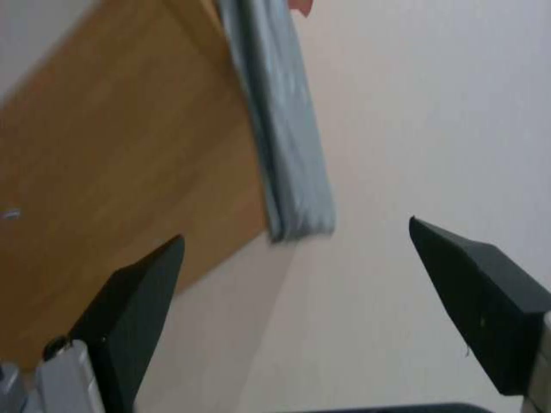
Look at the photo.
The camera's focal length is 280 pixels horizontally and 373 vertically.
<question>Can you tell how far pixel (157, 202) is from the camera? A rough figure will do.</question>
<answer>24 centimeters.</answer>
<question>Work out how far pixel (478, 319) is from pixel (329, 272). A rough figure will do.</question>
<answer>32 centimeters.</answer>
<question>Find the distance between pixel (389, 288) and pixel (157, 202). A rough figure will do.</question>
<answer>30 centimeters.</answer>
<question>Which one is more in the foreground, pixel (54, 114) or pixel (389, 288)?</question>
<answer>Pixel (54, 114).</answer>
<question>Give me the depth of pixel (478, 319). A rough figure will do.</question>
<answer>8 centimeters.</answer>
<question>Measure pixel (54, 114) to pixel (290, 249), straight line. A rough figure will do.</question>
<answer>32 centimeters.</answer>
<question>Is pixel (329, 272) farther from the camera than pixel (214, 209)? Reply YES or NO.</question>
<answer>YES.</answer>
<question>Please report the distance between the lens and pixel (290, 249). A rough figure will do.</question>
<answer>42 centimeters.</answer>
